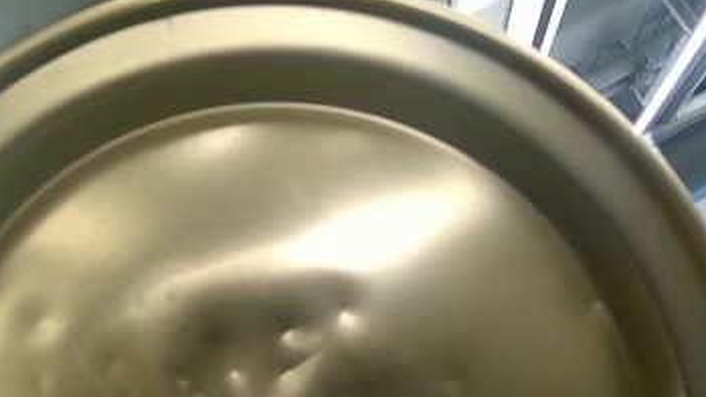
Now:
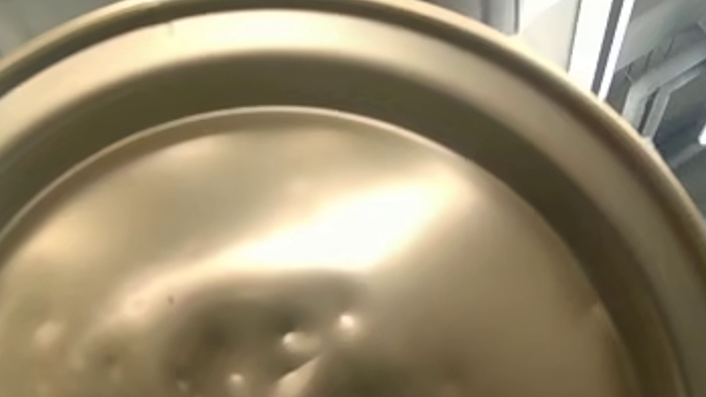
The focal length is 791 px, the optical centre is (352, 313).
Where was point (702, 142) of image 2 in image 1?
hidden
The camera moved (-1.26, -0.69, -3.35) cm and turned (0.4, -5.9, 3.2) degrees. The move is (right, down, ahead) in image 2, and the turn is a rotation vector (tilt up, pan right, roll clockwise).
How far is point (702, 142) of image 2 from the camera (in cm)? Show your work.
Same point in image 1: hidden, so can't triangulate
Depth ≈ 478.2 cm
